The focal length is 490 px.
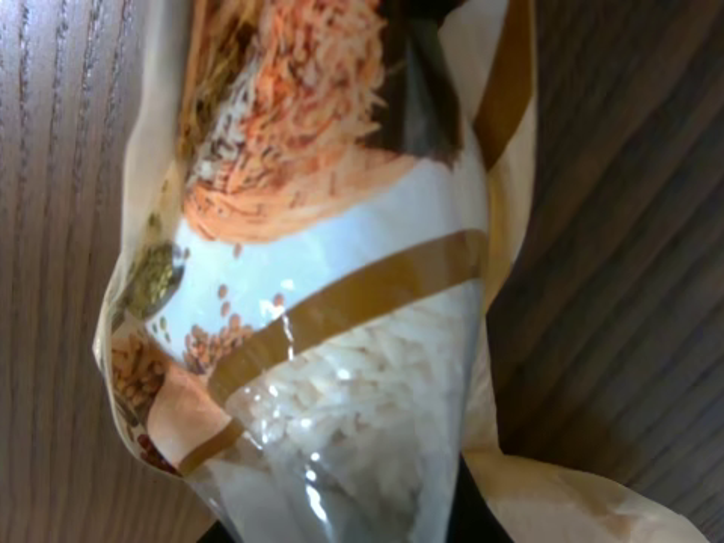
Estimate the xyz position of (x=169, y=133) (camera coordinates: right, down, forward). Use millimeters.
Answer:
(-30, -22, 74)

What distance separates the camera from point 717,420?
132mm

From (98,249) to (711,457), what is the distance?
0.532 ft

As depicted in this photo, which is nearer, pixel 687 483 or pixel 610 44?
pixel 610 44

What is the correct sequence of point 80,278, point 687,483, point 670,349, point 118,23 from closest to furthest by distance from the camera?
point 118,23
point 80,278
point 670,349
point 687,483

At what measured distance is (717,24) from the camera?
0.266 ft

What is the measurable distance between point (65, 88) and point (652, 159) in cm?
10.0

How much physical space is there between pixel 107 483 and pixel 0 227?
0.238ft

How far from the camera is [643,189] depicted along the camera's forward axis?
9.4cm

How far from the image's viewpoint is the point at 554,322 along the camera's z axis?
0.108 metres

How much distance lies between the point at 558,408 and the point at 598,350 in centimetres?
1.8

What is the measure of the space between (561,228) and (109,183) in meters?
0.083

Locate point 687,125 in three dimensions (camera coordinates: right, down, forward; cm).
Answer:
(5.6, -2.5, 8.9)

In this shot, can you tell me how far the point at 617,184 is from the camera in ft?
0.306

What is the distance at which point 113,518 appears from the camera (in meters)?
0.126

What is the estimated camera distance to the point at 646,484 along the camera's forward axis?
144 mm

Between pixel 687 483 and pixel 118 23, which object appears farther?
pixel 687 483

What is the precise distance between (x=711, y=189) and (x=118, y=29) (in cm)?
10.6

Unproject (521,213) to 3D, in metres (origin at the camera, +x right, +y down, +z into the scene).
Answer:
(0.028, -0.011, 0.091)

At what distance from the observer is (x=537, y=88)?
0.081 m

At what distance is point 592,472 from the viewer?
0.138 meters

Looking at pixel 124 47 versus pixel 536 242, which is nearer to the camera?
pixel 124 47

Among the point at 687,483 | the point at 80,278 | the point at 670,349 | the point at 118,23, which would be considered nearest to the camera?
the point at 118,23
